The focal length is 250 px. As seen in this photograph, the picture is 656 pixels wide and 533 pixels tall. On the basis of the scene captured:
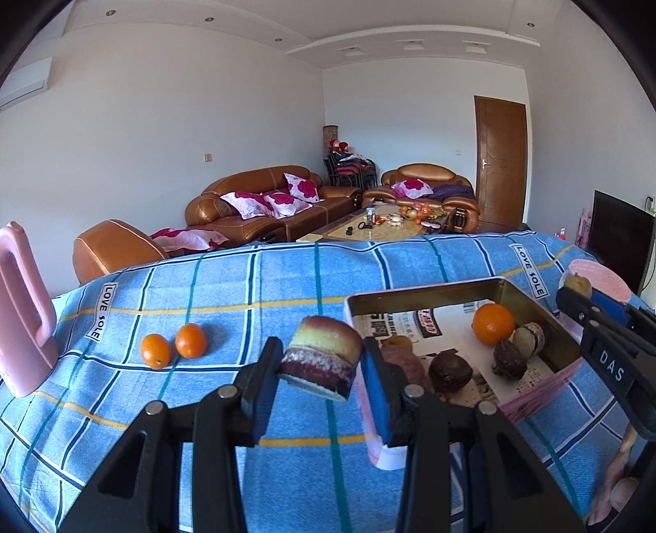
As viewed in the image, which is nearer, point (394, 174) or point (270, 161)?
point (270, 161)

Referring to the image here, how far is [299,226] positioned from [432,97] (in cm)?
317.0

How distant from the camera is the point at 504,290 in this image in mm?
240

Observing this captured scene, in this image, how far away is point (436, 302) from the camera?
0.835ft

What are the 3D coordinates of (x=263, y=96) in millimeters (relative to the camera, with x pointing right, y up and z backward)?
(-754, 2431, -2599)

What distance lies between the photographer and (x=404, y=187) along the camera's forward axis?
303.0cm

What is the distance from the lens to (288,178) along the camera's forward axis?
2.858m

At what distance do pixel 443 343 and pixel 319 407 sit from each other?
0.137m

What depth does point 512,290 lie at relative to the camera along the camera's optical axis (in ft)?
0.742

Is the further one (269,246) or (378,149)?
(378,149)

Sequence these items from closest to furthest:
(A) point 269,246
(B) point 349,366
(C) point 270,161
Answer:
(B) point 349,366 < (A) point 269,246 < (C) point 270,161

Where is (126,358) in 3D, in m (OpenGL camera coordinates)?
(-0.229, -0.092, -0.221)

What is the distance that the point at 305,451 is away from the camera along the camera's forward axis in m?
0.142

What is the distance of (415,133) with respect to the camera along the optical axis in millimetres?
3296

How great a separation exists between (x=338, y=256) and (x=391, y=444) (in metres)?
0.249

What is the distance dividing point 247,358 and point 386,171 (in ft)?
12.694

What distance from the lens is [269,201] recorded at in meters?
2.330
